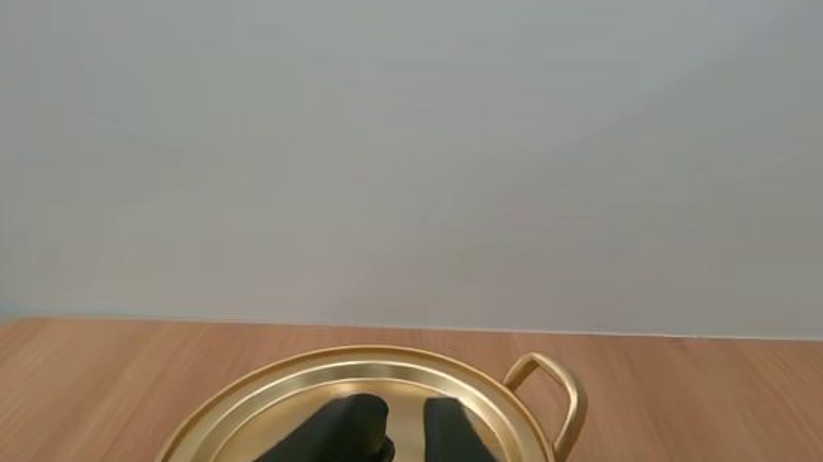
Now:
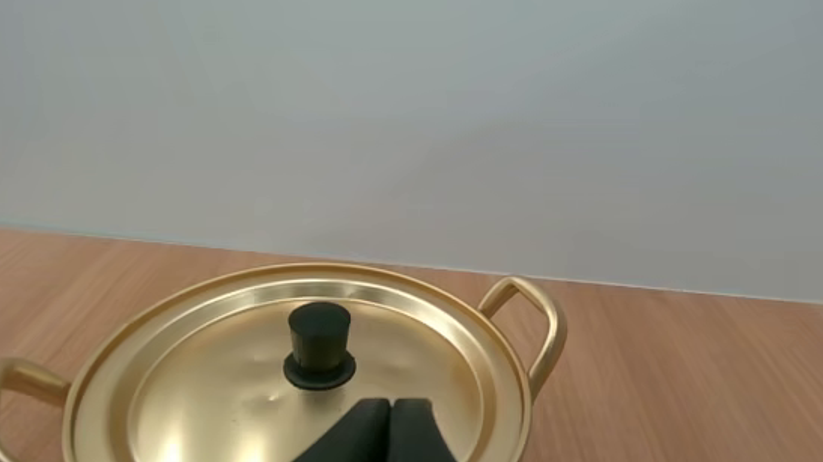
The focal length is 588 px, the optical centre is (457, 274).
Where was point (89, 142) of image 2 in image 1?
[138, 235]
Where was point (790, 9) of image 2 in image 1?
[781, 73]
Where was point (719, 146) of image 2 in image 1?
[726, 201]
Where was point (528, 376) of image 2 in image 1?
[553, 449]
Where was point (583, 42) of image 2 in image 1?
[587, 117]
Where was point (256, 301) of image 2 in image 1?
[301, 386]
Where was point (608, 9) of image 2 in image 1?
[608, 86]
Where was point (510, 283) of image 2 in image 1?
[532, 359]
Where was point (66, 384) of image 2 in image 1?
out of view
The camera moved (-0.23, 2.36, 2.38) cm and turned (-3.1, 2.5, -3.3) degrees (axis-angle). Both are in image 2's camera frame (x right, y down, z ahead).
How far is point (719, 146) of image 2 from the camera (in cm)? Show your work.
In image 1: (726, 201)
Lens distortion: small
Without the rotation = (726, 201) rotated by (3.1, -2.5, 3.3) degrees = (702, 185)
Shift in y = 185 - 146 = 39 px
Pixels from centre = 185 - 274 = -89 px
Depth = (focal length × move down - pixels from centre × move ahead) / shift = (588 × 2.36 - (-89) × 2.38) / 39 = (1387.68 - (-211.82)) / 39 = 1599.5 / 39 = 41.0 cm
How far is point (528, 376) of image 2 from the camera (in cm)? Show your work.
In image 1: (553, 449)
Lens distortion: small
Without the rotation = (553, 449) rotated by (3.1, -2.5, 3.3) degrees = (517, 418)
Shift in y = 418 - 376 = 42 px
Pixels from centre = 418 - 274 = 144 px
Depth = (focal length × move down - pixels from centre × move ahead) / shift = (588 × 2.36 - 144 × 2.38) / 42 = (1387.68 - 342.72) / 42 = 1044.96 / 42 = 24.9 cm
